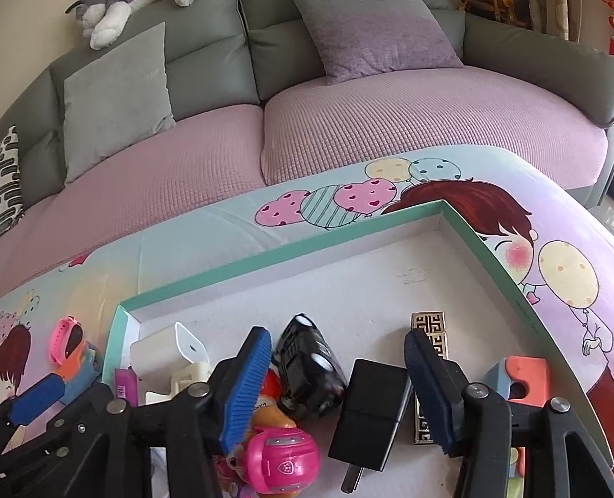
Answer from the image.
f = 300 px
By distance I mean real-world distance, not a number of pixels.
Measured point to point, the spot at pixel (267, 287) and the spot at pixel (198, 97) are 755 millimetres apart.
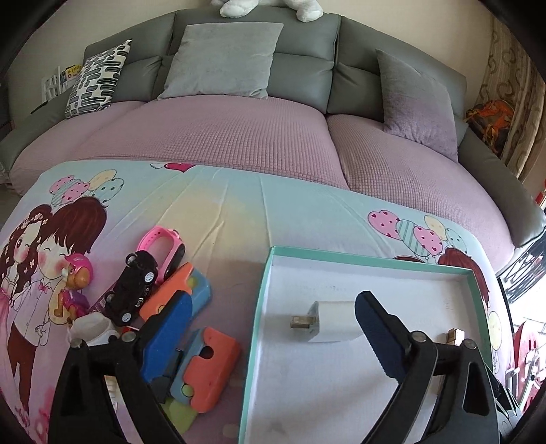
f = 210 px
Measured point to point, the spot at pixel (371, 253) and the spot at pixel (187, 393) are 235 millimetres apart.
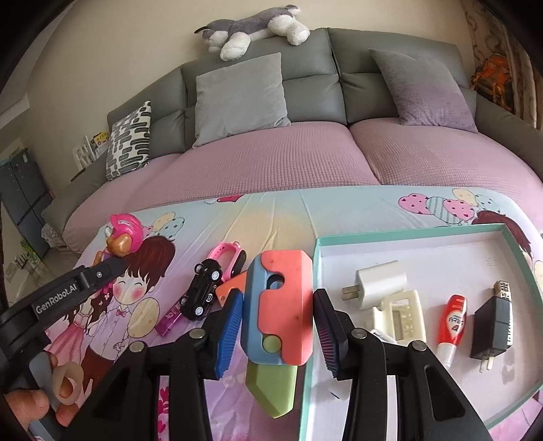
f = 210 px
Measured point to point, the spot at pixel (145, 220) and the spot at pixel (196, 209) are 148 millimetres apart.
